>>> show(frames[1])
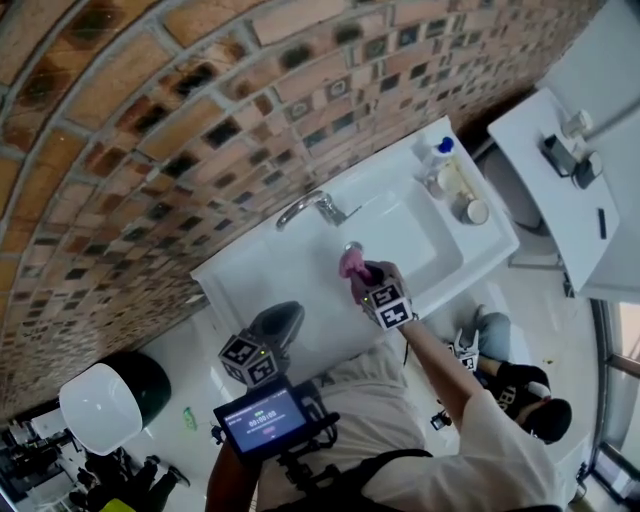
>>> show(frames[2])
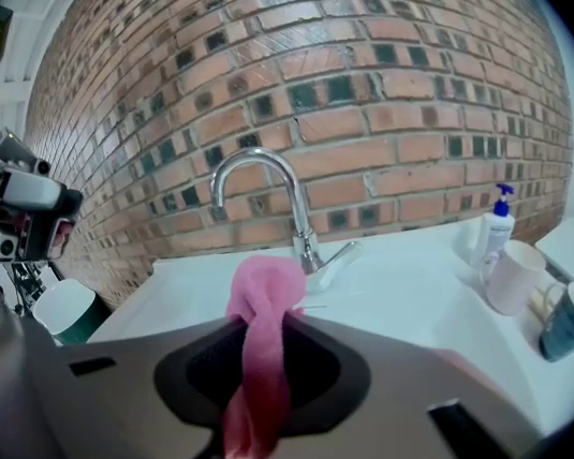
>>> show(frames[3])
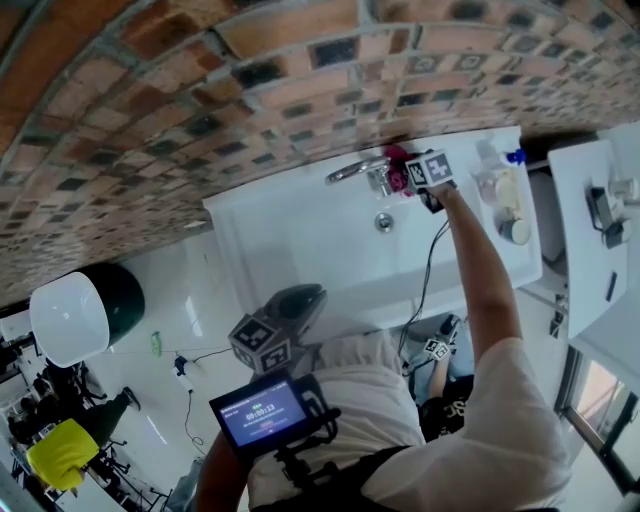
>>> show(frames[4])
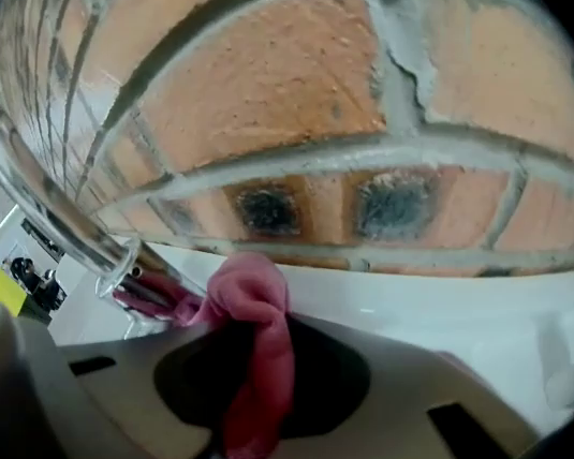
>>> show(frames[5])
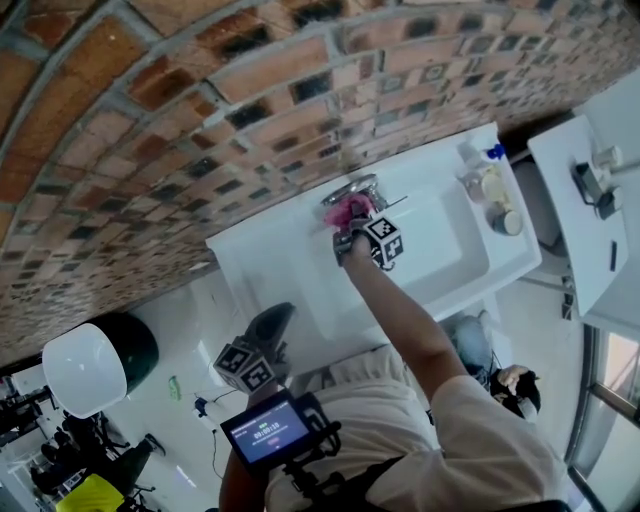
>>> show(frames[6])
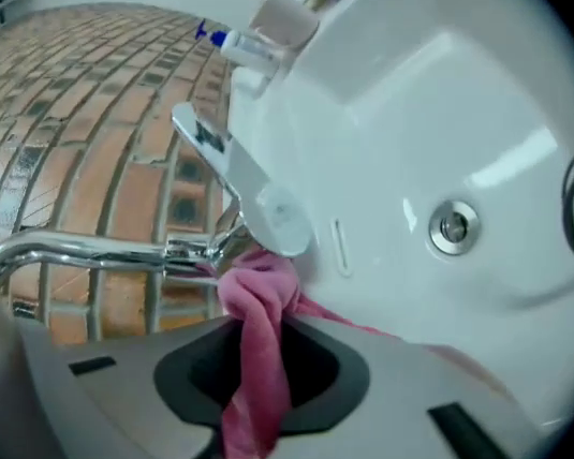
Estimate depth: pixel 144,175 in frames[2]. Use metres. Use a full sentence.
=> Relative to the camera, pixel 144,175 in frames[2] sits at a depth of 0.323 m.
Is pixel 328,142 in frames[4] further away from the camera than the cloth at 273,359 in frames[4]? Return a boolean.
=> False
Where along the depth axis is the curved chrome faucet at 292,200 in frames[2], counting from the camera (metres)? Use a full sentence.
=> The curved chrome faucet at 292,200 in frames[2] sits 0.251 m from the camera.
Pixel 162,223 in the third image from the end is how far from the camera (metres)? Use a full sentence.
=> Along the camera's viewing axis, pixel 162,223 in the third image from the end is 0.130 m out.
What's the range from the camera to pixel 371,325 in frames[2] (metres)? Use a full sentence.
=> Pixel 371,325 in frames[2] sits 0.235 m from the camera.
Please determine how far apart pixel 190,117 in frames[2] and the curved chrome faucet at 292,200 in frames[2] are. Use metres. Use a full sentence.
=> Going straight from pixel 190,117 in frames[2] to the curved chrome faucet at 292,200 in frames[2] covers 0.278 m.
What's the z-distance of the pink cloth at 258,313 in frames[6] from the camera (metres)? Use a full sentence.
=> By my estimate, the pink cloth at 258,313 in frames[6] is 0.087 m from the camera.
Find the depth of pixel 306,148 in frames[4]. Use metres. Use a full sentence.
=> The distance between the lens and pixel 306,148 in frames[4] is 0.057 m.
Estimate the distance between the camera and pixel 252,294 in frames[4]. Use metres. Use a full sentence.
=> Along the camera's viewing axis, pixel 252,294 in frames[4] is 0.090 m out.
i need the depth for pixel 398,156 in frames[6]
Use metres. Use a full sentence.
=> Pixel 398,156 in frames[6] lies at roughly 0.119 m from the camera.
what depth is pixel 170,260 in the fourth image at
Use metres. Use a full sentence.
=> Pixel 170,260 in the fourth image sits 0.165 m from the camera.
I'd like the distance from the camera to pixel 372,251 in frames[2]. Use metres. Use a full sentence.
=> The image puts pixel 372,251 in frames[2] at a depth of 0.329 m.
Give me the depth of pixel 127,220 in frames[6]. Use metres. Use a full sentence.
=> Pixel 127,220 in frames[6] has a depth from the camera of 0.128 m.
